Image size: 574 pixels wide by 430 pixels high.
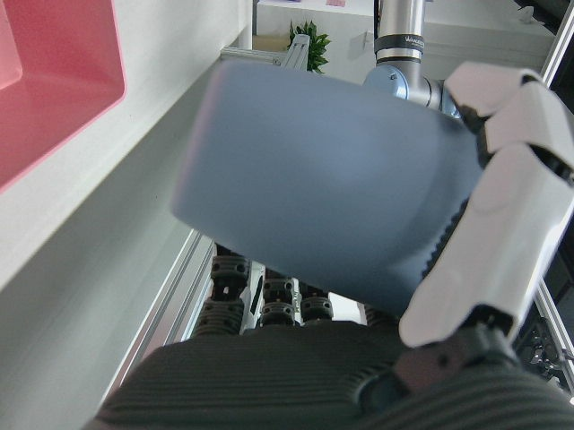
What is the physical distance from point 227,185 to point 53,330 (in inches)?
20.67

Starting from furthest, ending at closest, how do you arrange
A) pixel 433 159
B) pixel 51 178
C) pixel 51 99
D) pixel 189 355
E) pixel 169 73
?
pixel 169 73
pixel 51 178
pixel 51 99
pixel 433 159
pixel 189 355

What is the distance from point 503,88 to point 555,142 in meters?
0.02

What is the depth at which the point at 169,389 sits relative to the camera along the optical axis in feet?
0.26

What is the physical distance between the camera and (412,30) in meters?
0.61

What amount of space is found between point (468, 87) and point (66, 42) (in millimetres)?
398

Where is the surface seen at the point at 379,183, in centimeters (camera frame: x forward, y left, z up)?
(11.1, -2.4, 0.9)

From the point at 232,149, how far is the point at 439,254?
0.194 feet

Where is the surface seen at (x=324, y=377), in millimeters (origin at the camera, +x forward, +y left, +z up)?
(80, -7, -31)

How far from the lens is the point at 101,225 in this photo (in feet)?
2.00

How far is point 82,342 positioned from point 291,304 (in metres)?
0.52

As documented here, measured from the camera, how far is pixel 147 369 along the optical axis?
86 mm

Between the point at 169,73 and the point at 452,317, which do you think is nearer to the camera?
the point at 452,317

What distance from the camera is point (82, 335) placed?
0.59 meters

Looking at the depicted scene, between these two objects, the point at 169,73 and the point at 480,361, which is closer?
the point at 480,361

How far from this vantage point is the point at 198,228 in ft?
0.41

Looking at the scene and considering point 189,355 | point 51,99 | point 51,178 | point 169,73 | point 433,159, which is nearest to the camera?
point 189,355

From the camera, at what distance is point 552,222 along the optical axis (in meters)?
0.08

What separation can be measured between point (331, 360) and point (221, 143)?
0.06 meters

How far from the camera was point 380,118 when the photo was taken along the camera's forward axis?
0.11 m

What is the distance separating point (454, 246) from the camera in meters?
0.08

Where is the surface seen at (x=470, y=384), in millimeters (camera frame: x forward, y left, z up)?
(63, -28, -25)

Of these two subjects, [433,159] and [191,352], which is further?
[433,159]
